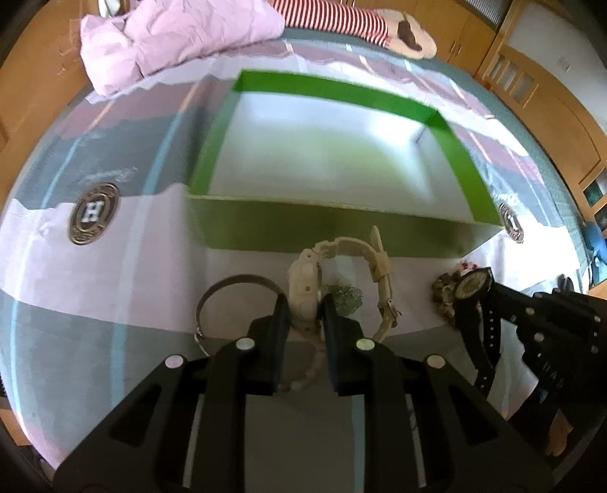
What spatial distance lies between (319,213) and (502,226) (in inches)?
7.50

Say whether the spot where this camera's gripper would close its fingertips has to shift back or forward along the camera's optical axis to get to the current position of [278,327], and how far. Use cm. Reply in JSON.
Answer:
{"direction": "back", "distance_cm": 4.6}

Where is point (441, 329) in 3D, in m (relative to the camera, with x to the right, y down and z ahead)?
(0.136, 0.087, 0.189)

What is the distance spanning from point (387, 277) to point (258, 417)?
5.42 inches

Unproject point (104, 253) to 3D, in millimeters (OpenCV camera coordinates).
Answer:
(-197, 12, 168)

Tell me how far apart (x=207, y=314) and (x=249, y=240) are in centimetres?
6.8

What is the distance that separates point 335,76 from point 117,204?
45.9 cm

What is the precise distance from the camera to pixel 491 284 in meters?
0.12

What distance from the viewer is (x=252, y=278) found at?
0.612 ft

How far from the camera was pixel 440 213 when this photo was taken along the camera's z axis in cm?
25.7

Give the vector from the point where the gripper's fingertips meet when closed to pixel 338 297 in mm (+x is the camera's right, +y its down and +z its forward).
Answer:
(28, 10, 50)

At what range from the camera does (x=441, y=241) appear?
190 mm

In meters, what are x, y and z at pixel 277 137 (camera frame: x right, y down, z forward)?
(-0.033, -0.129, 0.270)

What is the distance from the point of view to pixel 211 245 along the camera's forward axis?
188mm

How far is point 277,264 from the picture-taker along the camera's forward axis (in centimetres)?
19.6

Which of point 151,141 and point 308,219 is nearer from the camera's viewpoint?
point 308,219

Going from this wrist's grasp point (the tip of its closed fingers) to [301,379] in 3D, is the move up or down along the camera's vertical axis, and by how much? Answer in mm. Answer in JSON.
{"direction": "down", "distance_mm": 70}

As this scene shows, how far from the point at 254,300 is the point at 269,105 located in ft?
0.79

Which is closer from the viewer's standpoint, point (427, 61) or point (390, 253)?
point (390, 253)

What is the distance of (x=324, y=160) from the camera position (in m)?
0.26

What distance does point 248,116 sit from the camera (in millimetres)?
273

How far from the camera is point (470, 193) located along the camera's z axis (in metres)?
0.22

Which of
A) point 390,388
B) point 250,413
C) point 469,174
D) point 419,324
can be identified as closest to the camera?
point 390,388

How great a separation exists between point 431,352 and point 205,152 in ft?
0.84

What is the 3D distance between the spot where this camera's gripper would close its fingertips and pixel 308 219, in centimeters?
5.5

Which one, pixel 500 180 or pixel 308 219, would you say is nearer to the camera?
pixel 308 219

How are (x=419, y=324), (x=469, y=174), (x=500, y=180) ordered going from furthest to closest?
(x=500, y=180) → (x=469, y=174) → (x=419, y=324)
